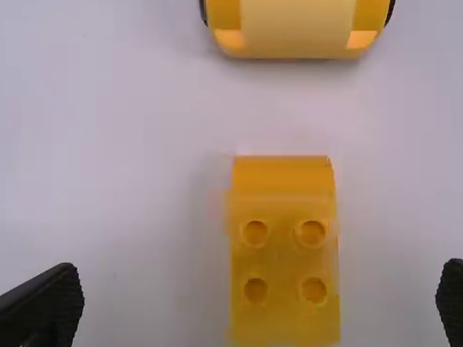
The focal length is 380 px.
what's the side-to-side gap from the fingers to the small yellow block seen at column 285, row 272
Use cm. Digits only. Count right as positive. 0.7
